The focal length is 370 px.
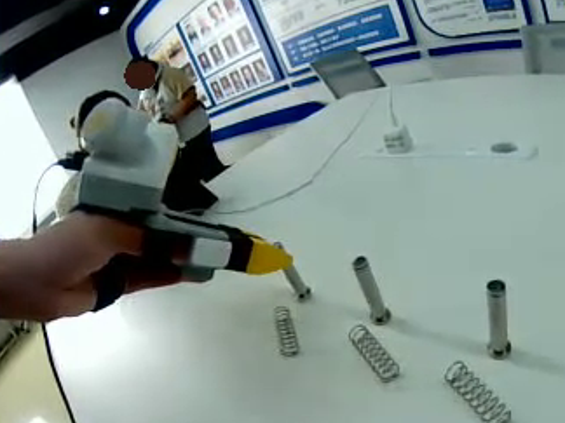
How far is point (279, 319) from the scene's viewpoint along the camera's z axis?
0.318 metres

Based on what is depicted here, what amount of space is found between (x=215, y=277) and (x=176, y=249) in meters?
0.220

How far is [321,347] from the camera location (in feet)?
0.878

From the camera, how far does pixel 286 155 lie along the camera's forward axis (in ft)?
2.652

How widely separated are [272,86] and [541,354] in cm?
318.3

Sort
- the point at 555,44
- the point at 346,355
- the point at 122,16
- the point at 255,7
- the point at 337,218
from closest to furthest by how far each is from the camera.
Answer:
the point at 346,355 < the point at 337,218 < the point at 555,44 < the point at 255,7 < the point at 122,16

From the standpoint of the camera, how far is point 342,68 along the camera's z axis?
201.8 cm

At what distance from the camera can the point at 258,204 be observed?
2.002 feet

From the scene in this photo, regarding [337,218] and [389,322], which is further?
[337,218]

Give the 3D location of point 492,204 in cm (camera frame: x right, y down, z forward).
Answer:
(21.4, -1.5, 33.6)

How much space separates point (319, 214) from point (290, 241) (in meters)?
0.058

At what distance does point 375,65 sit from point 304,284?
238.4 centimetres

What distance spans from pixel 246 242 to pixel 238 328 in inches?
4.25

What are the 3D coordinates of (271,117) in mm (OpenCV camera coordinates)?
(-126, -878, 3344)

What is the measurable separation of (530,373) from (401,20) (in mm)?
2362

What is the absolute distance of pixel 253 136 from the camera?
143.48 inches

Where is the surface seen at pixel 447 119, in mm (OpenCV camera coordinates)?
(301, -188, 635)

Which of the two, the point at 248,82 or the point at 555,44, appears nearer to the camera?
the point at 555,44

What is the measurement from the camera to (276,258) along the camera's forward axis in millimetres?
291

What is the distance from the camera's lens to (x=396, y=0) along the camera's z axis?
1968mm

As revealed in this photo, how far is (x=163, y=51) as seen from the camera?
3.879 meters

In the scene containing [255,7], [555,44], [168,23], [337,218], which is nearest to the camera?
[337,218]

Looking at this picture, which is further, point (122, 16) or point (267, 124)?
point (122, 16)
